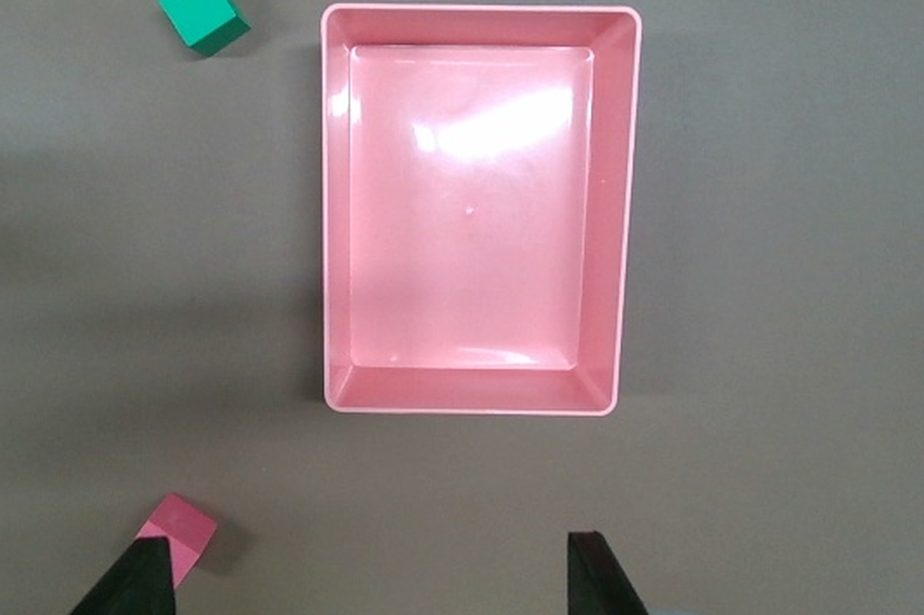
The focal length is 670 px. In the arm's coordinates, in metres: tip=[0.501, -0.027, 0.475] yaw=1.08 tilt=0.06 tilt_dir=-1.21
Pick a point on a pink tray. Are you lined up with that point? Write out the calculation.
Pink tray: at (472, 402)
Spot straight below the gripper: (419, 279)
Gap right in the picture ≈ 0.045 m
Gap up in the picture ≈ -0.095 m
Picture right, in the arm's axes = (cos(yaw), sin(yaw)) = (cos(1.08), sin(1.08)) = (0.471, 0.882)
Picture up, in the arm's axes = (-sin(yaw), cos(yaw)) = (-0.882, 0.471)
Move = gap right × picture right + gap up × picture up = 0.045 × (0.471, 0.882) + (-0.095) × (-0.882, 0.471) = (0.105, -0.005) m
Goal = tip + move = (0.501, -0.027) + (0.105, -0.005) = (0.606, -0.032) m
Distance to move = √(0.105² + (-0.005)²) = 0.105 m
Lined up (within 0.02 m)? 0.105 ≥ 0.02, so no
